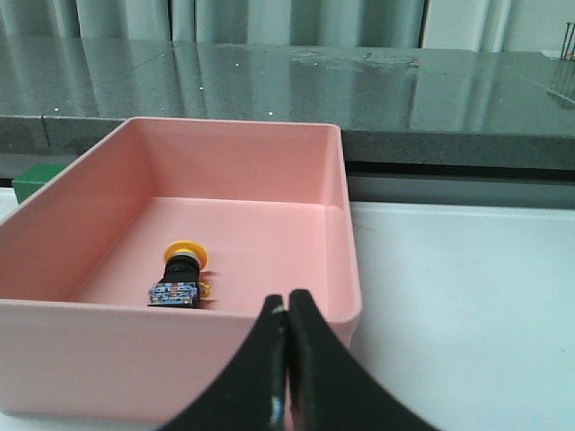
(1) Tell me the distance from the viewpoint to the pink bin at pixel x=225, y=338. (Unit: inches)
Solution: about 9.2in
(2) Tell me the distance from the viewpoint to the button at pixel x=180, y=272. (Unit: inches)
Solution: about 14.5in
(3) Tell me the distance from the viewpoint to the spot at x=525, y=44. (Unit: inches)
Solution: about 37.6in
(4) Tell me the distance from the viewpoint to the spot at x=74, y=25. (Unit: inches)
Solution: about 42.9in
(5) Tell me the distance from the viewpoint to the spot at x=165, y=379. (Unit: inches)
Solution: about 10.1in
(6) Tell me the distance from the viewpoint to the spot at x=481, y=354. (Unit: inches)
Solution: about 13.1in
